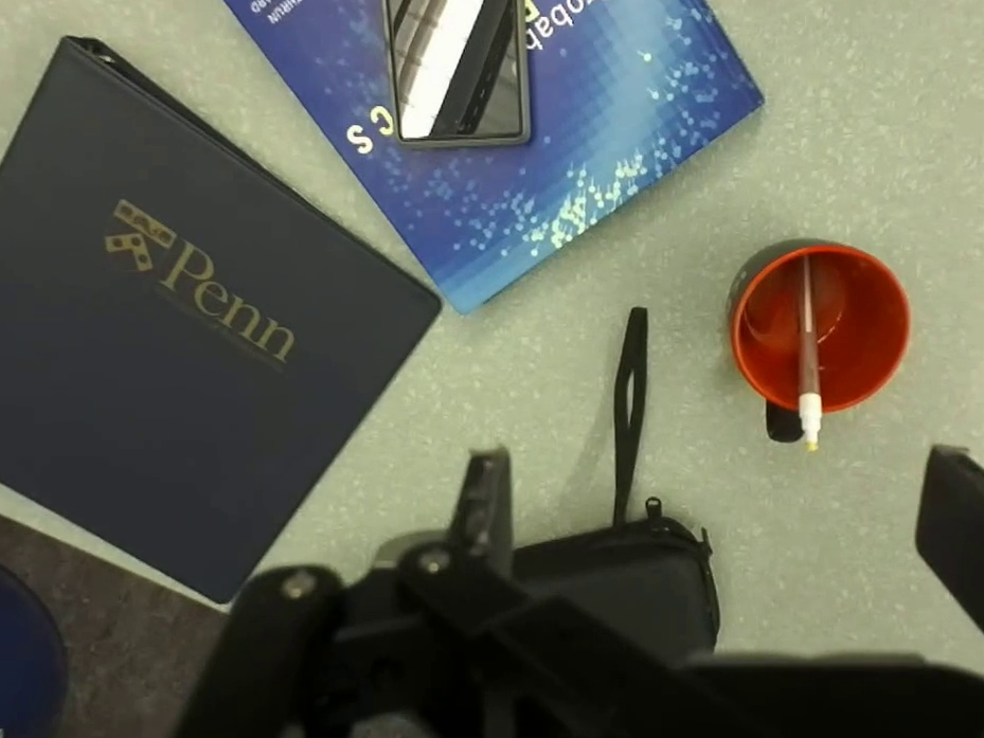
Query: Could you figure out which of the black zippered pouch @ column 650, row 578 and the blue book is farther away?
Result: The black zippered pouch is the more distant one.
